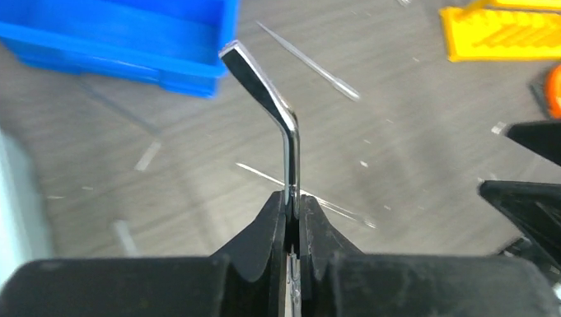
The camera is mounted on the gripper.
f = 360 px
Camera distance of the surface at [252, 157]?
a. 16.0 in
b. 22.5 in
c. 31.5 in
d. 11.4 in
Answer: a
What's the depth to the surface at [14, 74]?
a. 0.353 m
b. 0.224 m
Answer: a
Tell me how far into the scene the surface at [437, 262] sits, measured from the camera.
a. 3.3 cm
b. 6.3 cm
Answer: a
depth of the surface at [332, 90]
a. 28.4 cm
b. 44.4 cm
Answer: b
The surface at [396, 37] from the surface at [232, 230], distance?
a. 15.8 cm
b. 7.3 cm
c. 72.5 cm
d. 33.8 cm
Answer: d
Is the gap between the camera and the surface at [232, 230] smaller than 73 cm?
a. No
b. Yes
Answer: b
